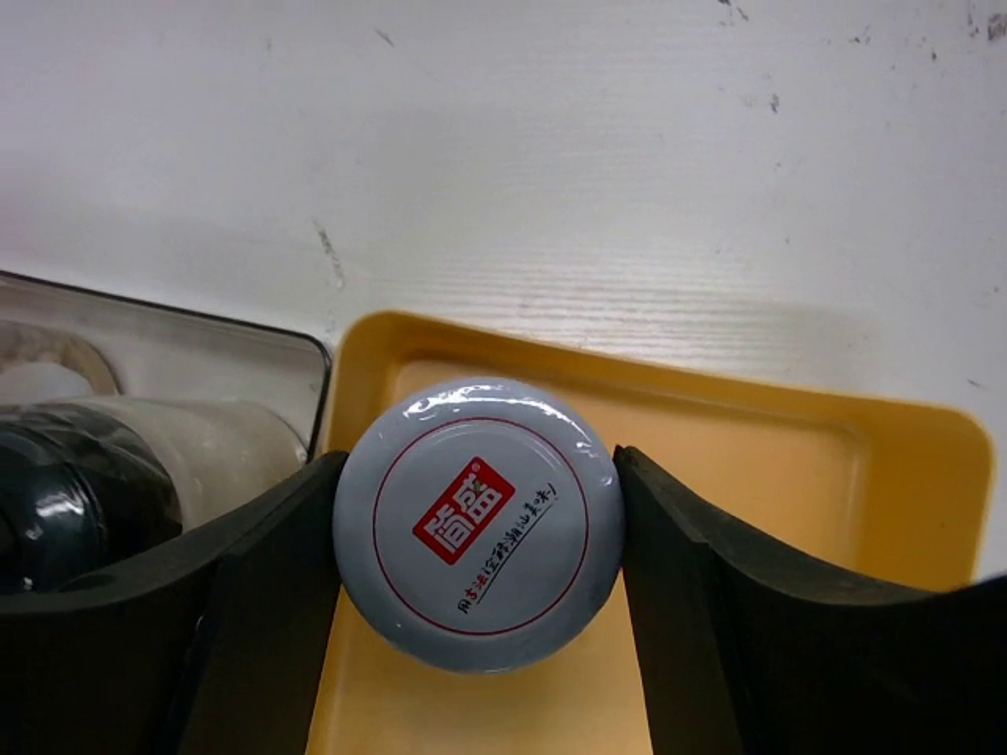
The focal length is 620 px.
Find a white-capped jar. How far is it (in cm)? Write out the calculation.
Location: (477, 515)
Opposite edges: (479, 378), (479, 670)
Size in the image = 670 - 378 = 292 px
Actual size: about 5.9 cm
Depth = focal length * actual size / size in the image = 620 * 5.9 / 292 = 12.5 cm
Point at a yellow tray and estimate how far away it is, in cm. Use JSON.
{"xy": [872, 483], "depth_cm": 21.8}
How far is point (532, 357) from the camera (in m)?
0.198
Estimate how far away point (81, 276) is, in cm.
23.6
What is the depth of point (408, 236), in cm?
23.4
